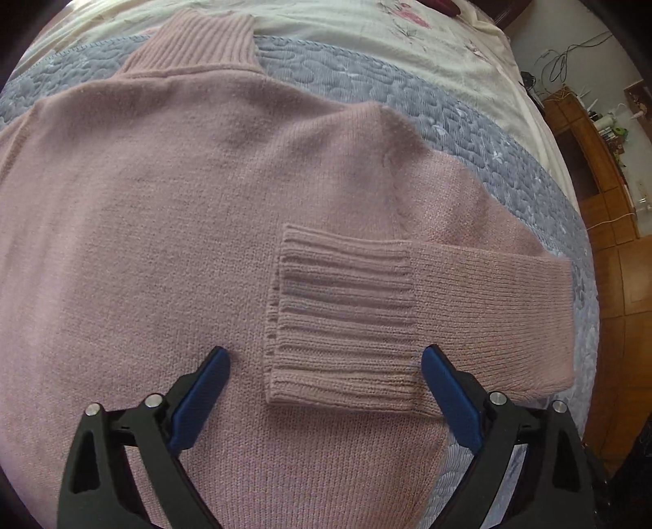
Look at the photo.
Operator: How much farther from the camera is the grey quilt at (468, 134) than the pink sweater at (162, 243), in cm?
Robot: 9.5 centimetres.
Operator: the camera and point (456, 151) less than 9 centimetres apart? (yes/no)
Robot: No.
Operator: point (532, 241) or point (212, 225) nearer to camera
Robot: Point (212, 225).
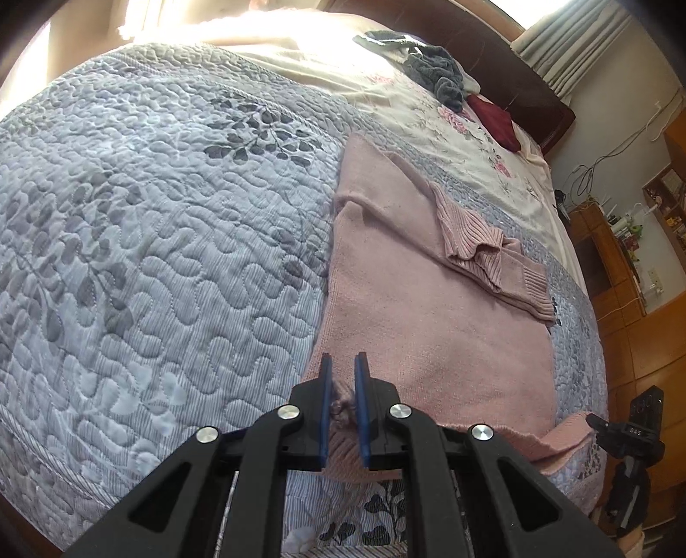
Operator: the camera and the dark red garment at (494, 120) less than 70 centimetres apart? (yes/no)
Robot: No.
Operator: the quilted grey-blue bedspread at (148, 240) or the cream floral sheet at (451, 127) nearer to camera
Robot: The quilted grey-blue bedspread.
